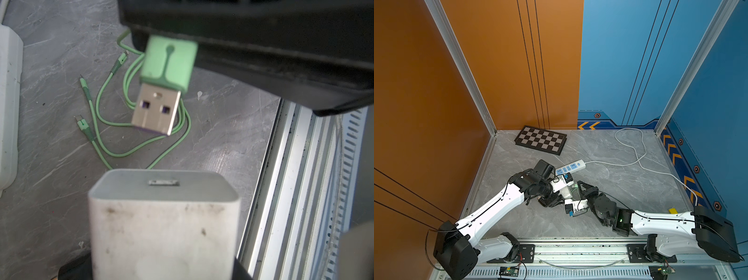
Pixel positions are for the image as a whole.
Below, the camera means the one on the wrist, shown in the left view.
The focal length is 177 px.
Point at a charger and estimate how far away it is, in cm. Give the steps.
Position in the image: (161, 236)
Endpoints: (90, 240), (235, 240)
Apparent size = 235 - 90 = 145 px
Actual size ≈ 5.0 cm
Distance from the camera = focal length · actual size / apparent size = 177 · 5.0 / 145 = 6.1 cm
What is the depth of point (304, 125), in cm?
27.8
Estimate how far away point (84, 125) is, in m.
0.234
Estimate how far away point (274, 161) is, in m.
0.265
